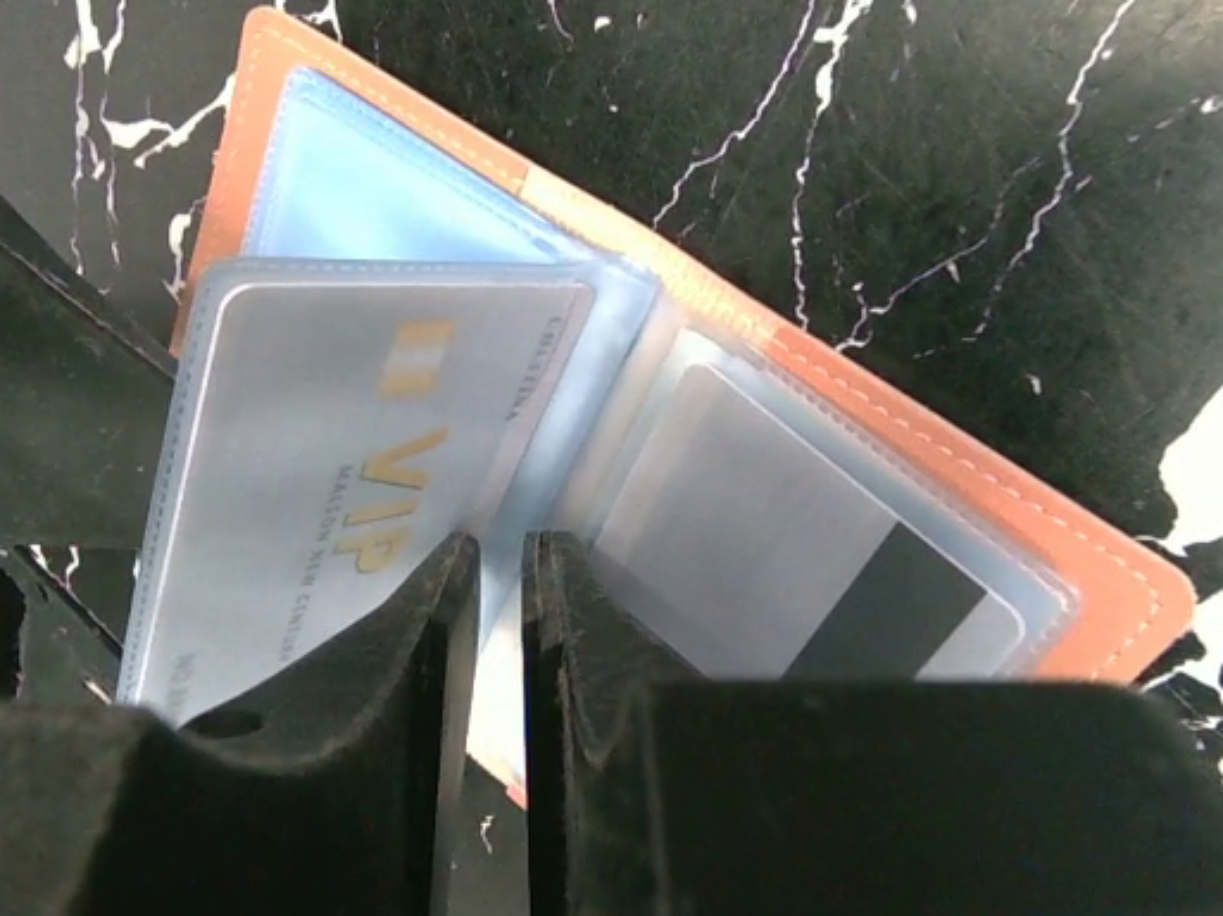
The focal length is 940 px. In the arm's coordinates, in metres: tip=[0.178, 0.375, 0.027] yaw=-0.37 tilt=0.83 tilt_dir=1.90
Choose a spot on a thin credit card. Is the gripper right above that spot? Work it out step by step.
Thin credit card: pixel (355, 410)
Spot straight below the gripper: (501, 546)
Offset right in the image ≈ 0.002 m
Offset up in the image ≈ 0.029 m
Image right, in the arm's axes = (cos(yaw), sin(yaw)) = (cos(-0.37), sin(-0.37)) = (0.932, -0.362)
Image up, in the arm's axes = (-sin(yaw), cos(yaw)) = (0.362, 0.932)
Move = offset right * image right + offset up * image up = 0.002 * (0.932, -0.362) + 0.029 * (0.362, 0.932) = (0.012, 0.026) m
Target = tip + move = (0.178, 0.375) + (0.012, 0.026) = (0.190, 0.401) m
Length of the move = sqrt(0.012^2 + 0.026^2) = 0.029 m
Lined up (within 0.02 m)? 0.029 >= 0.02, so no
